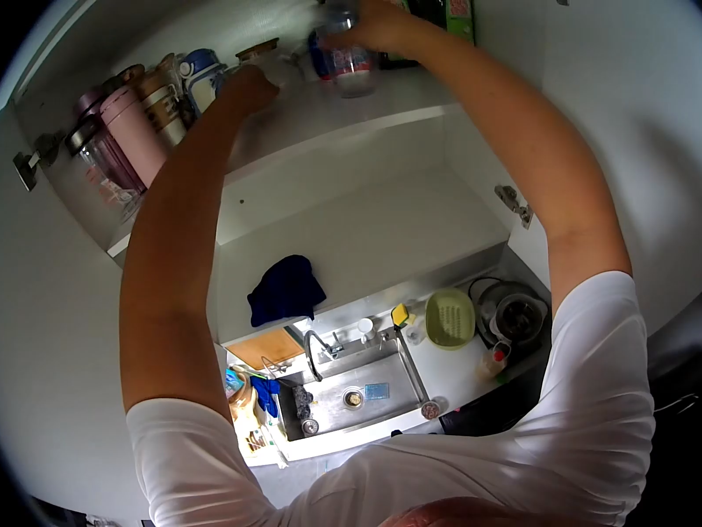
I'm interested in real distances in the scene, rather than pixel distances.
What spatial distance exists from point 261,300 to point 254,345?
2.556 ft

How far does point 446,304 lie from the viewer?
1.364 m

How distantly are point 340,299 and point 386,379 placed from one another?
3.555 ft

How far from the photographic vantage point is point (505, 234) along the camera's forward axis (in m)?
0.562

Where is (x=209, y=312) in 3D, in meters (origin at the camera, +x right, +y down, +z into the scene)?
(-0.370, 0.125, 0.624)

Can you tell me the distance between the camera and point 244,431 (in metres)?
1.145

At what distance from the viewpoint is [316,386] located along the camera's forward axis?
1503 mm

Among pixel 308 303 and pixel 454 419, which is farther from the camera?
pixel 454 419

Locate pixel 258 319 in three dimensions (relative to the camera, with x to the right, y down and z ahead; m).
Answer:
(-0.203, 0.121, 0.559)

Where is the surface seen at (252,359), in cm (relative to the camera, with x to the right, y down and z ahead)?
(-52.5, 49.8, 128.7)

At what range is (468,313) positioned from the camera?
1239 millimetres

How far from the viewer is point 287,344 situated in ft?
4.112

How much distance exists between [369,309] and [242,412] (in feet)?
2.858

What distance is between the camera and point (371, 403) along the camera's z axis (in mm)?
1365

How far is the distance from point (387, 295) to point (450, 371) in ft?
1.654

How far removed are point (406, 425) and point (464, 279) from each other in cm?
82.6

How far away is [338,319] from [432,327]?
503 millimetres

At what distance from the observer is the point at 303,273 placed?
59.6 centimetres

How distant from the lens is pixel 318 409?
1.388m
